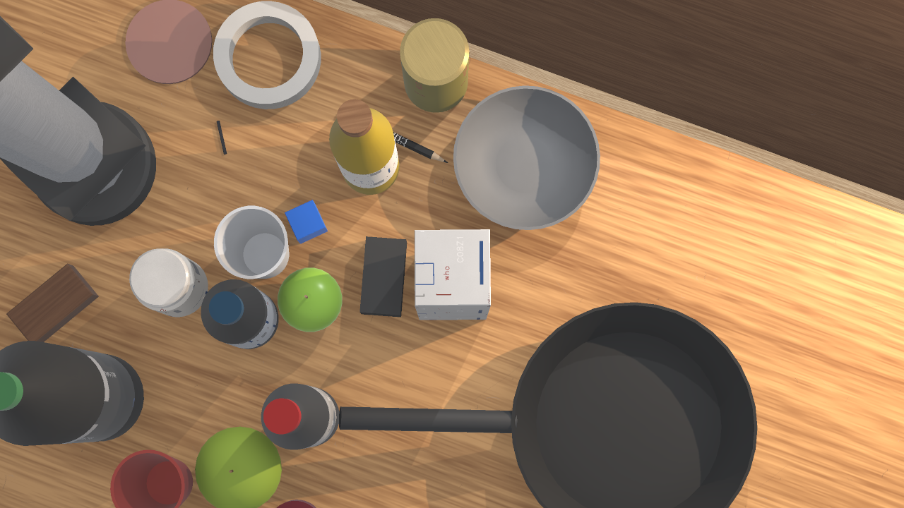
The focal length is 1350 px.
Q: Do you think the coaster at 169,41 or point 556,61 is closer to the camera?
A: The coaster at 169,41 is in front.
Q: Do you think the pan at 616,414 or point 519,69 is closer to the camera?
A: The pan at 616,414 is in front.
Q: Is the distance from the camera to point 586,94 smaller than the distance from the camera to the bottle at 239,315? Yes or no?
A: No.
Q: By how much does the camera's distance to point 811,89 exceed its distance to the cube at 306,221, in feet?
A: Just about 1.9 feet.
Q: From the camera, how far is point 467,183, in feet?
A: Point 467,183 sits about 4.5 feet away.
Q: How far is it from the pan at 616,414 over to the bottle at 239,315, in feet?
A: It's about 1.3 feet.
Q: From the camera, how far is point 141,458, in feet?
A: Roughly 4.2 feet from the viewpoint.
